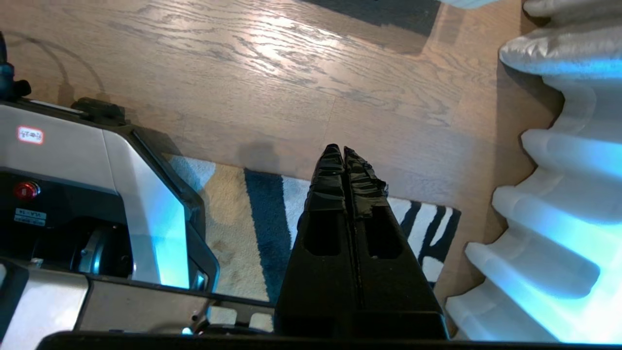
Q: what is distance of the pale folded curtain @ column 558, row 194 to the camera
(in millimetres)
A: 728 millimetres.
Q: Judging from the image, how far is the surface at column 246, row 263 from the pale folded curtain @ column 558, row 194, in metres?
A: 0.770 metres.
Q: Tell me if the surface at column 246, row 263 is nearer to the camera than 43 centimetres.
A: Nope.
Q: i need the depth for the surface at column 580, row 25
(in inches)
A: 25.5 inches.
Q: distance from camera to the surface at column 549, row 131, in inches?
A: 29.7 inches.
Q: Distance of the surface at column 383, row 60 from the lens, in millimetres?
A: 719 millimetres.
